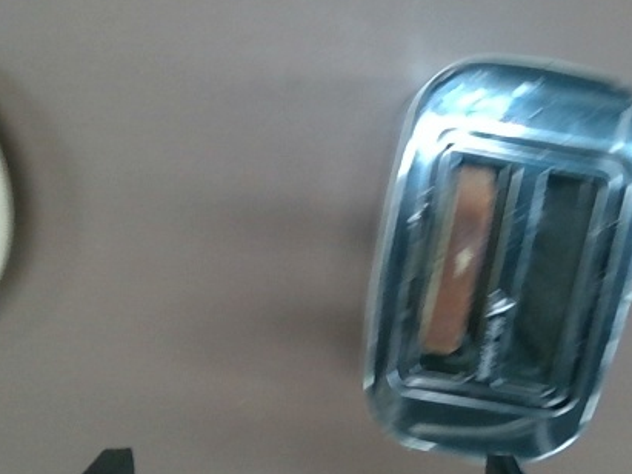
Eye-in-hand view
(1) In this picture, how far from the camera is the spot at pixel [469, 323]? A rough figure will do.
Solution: Approximately 0.37m
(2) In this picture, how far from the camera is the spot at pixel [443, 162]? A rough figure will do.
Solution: Approximately 0.34m
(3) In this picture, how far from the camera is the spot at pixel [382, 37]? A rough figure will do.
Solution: Approximately 0.50m
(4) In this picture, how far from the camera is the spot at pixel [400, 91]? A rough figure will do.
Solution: Approximately 0.51m
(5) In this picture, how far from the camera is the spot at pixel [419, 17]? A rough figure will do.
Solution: Approximately 0.50m
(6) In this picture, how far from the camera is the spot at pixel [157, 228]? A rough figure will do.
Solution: Approximately 0.56m
